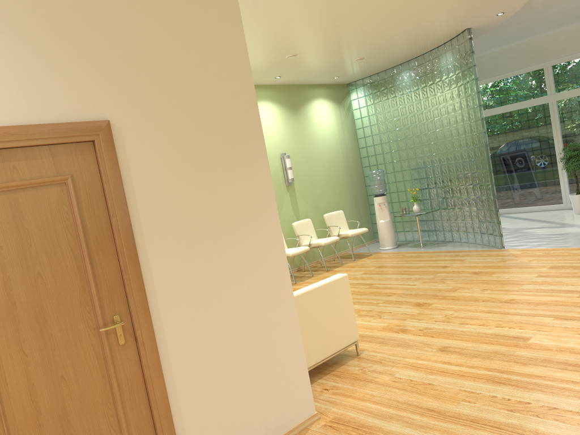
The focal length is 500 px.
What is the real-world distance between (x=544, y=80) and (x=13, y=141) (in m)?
10.4

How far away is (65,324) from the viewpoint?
7.85 feet

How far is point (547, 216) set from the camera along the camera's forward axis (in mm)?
9819

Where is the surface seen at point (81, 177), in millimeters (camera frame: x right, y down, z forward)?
(-1032, -198, 2490)

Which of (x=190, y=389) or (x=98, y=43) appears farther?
(x=190, y=389)

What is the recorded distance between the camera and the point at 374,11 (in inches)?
226

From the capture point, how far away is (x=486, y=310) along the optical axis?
5042mm

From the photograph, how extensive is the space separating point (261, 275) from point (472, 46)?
5.91 meters

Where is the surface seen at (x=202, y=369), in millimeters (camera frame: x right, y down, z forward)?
(-500, 869, 2869)

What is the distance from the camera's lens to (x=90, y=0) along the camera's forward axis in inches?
101

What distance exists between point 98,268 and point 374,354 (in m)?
2.73

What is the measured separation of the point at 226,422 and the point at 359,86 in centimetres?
835

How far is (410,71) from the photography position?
911 cm

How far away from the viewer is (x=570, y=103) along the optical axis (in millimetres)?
9899

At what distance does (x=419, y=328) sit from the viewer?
4.86 m

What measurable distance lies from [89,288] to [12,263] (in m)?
0.37

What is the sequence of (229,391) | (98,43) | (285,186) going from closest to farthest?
(98,43)
(229,391)
(285,186)

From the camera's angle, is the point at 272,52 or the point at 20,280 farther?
the point at 272,52

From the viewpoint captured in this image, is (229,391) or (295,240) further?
(295,240)

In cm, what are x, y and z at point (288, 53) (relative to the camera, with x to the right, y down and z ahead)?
(-2, -226, 694)

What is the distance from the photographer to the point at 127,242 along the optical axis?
2596mm

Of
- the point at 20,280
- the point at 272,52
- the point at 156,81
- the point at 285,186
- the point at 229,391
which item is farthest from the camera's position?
the point at 285,186

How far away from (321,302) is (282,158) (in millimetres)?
5115
